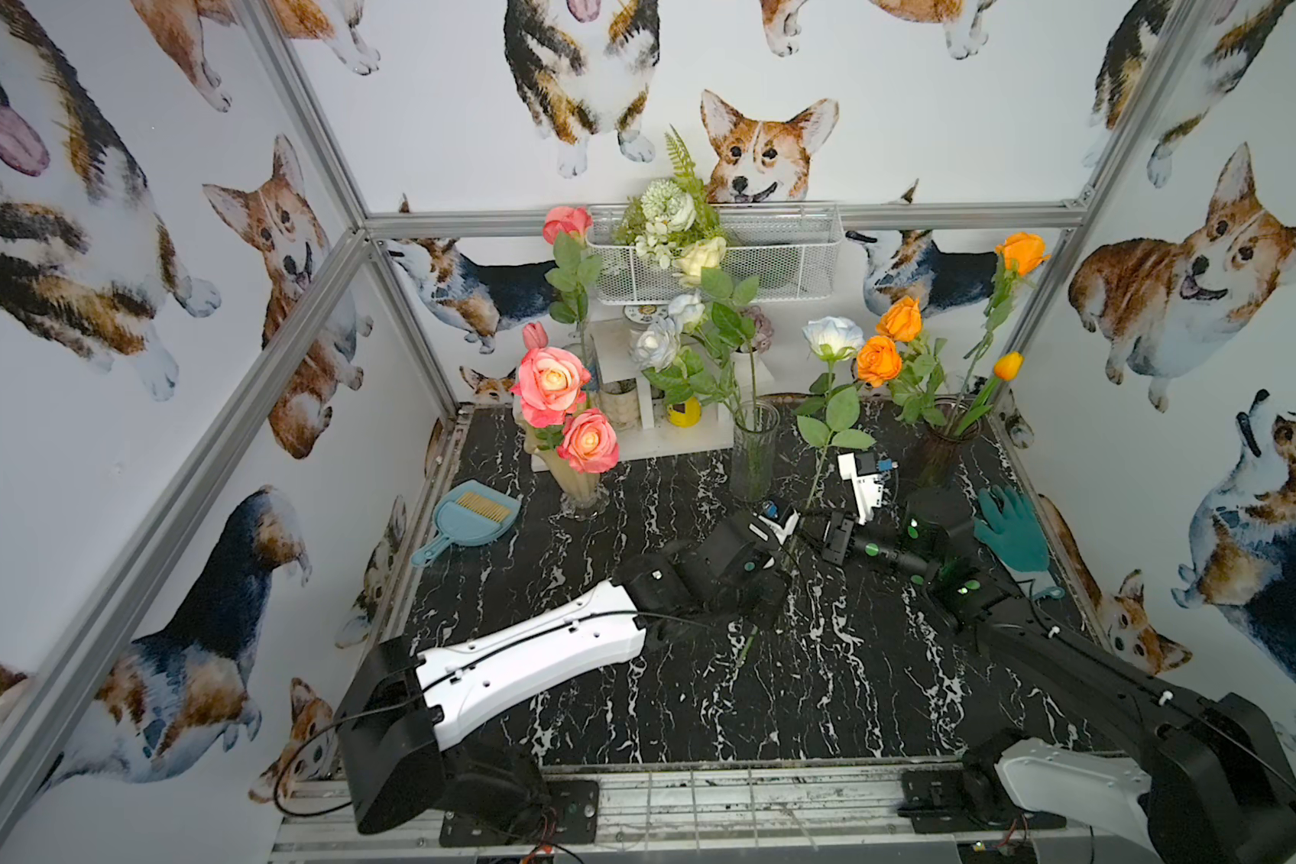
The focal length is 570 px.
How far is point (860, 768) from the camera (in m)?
0.80
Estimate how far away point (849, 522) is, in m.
0.68
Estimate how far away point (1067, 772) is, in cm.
56.9
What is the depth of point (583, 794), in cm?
77.0
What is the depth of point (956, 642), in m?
0.62
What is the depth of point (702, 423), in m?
1.19
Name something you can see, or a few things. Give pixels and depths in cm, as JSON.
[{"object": "orange tulip", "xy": [1009, 365], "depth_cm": 85.7}, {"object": "teal dustpan with brush", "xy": [471, 513], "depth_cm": 104.6}, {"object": "woven small jar", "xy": [620, 399], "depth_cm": 113.6}, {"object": "teal rubber glove", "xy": [1009, 512], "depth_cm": 103.7}, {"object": "purple glass vase", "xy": [941, 442], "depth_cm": 91.8}, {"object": "yellow fluted vase", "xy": [583, 499], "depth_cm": 104.0}]
